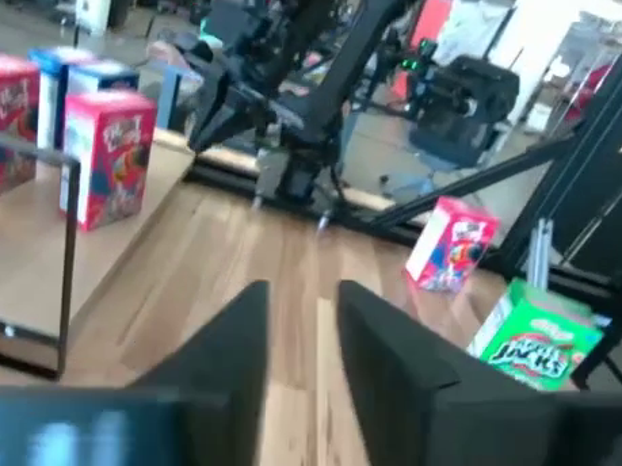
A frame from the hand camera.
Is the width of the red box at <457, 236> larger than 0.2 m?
no
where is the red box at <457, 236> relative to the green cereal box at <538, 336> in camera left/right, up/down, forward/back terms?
left by 0.001 m, up by 0.087 m, forward by 0.170 m
